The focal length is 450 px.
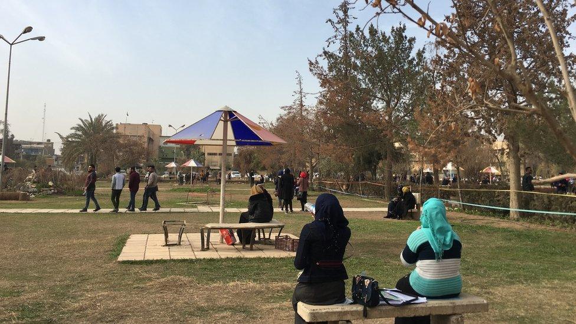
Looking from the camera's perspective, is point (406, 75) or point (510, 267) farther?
point (406, 75)

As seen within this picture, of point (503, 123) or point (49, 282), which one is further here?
point (503, 123)

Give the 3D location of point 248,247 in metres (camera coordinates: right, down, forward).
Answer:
(-0.82, 1.75, 9.25)

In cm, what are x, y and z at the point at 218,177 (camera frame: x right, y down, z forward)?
(-775, 171, 5050)

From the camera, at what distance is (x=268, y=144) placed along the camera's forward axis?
991 centimetres

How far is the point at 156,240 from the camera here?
991cm

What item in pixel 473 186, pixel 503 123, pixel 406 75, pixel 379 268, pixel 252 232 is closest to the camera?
pixel 379 268

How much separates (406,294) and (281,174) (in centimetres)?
1438

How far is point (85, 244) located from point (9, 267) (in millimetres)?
2206

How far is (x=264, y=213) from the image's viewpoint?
891 cm

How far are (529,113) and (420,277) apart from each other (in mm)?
1624

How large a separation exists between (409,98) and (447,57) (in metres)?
8.77

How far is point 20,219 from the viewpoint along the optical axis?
13.7 m

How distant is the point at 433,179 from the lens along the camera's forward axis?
3678 cm

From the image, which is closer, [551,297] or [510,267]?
[551,297]

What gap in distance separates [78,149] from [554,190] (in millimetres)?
48920

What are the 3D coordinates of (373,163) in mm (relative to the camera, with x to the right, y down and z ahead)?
(6541, 135, 34438)

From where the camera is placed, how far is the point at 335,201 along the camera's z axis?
3.68 metres

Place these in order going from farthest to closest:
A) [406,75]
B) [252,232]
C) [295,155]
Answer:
[295,155] → [406,75] → [252,232]

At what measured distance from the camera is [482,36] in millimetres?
7977

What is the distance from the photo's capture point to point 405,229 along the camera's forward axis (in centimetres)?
1277

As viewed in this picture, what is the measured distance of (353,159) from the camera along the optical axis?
33.8 m

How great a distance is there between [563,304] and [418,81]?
1933 centimetres
